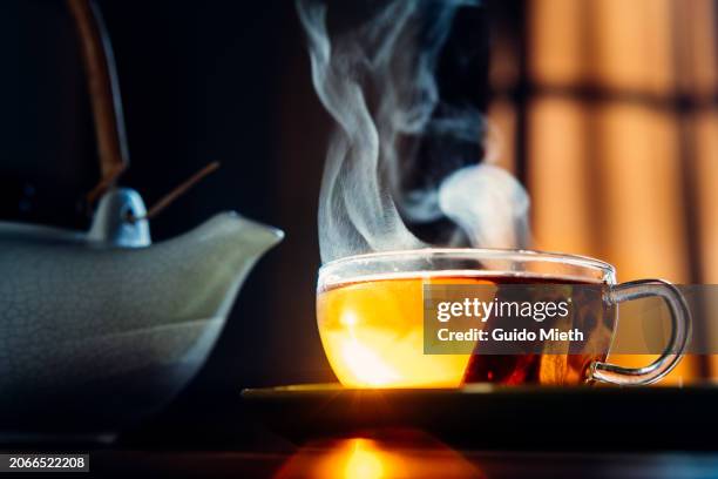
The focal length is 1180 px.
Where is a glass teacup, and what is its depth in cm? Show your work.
Position in the image: (398, 312)
Opposite edges: (317, 316), (686, 323)
Span in pixels = sqrt((686 - 317)**2 + (323 - 316)**2) = 369 px
Real span ~ 11.9 cm
Distance from the camera = focal length * real span / span in pixels = 1180 * 11.9 / 369 = 38.1 cm
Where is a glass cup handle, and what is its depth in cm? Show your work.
Position in the image: (674, 342)
Opposite edges: (628, 385), (669, 283)
Span in pixels = sqrt((669 - 628)**2 + (385 - 283)**2) = 110 px
Real span ~ 3.6 cm
Distance from the camera = focal length * real span / span in pixels = 1180 * 3.6 / 110 = 38.6 cm
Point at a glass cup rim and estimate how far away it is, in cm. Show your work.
Position in the image: (482, 255)
Opposite edges: (323, 264), (614, 267)
Span in pixels = sqrt((614 - 323)**2 + (267 - 264)**2) = 291 px
Real span ~ 9.2 cm
Distance from the camera = focal length * real span / span in pixels = 1180 * 9.2 / 291 = 37.3 cm
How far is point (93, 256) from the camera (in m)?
0.428
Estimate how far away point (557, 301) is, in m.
0.377
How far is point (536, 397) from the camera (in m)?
0.286
